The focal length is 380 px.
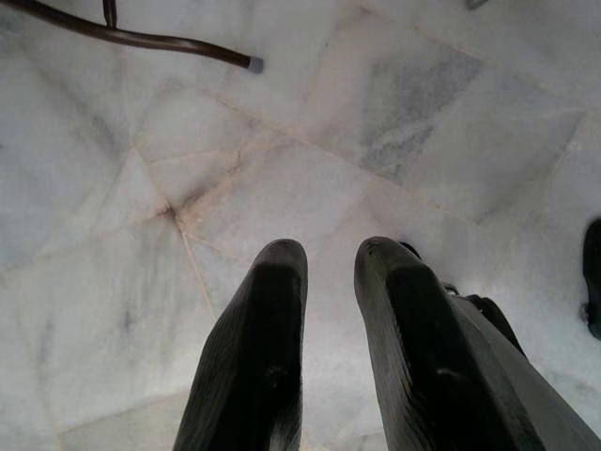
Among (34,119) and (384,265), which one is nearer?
(384,265)

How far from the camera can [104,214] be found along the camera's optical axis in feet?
2.39

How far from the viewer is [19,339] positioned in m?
0.75

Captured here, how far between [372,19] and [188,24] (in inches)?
13.44

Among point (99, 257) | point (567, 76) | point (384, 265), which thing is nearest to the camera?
point (384, 265)

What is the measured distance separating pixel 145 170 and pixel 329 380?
0.51 m

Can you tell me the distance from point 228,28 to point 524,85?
53.2cm

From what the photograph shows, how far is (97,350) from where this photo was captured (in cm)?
73.1

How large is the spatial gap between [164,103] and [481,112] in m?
0.57

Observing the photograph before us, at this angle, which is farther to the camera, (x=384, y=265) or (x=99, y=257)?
(x=99, y=257)

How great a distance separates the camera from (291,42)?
2.261ft

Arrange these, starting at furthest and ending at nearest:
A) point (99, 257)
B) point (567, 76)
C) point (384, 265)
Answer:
point (99, 257), point (567, 76), point (384, 265)

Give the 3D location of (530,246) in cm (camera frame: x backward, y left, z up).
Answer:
(-64.0, -38.0, -3.6)

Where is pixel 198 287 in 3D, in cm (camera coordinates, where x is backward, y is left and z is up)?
(-70.5, 19.5, -11.6)

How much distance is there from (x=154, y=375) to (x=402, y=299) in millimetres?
767

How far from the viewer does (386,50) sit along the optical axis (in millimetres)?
669

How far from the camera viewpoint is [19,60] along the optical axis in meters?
0.82

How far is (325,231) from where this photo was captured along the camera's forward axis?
67.7cm

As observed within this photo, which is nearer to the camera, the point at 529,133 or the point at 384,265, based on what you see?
the point at 384,265

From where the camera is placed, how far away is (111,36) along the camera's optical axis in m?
0.57

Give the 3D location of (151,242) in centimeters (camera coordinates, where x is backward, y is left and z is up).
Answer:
(-71.6, 28.7, -3.4)

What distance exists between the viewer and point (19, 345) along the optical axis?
749mm

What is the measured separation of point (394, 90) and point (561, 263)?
0.41 metres
